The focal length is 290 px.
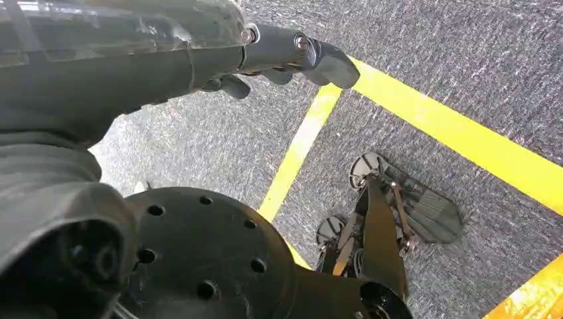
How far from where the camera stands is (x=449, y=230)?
0.220m
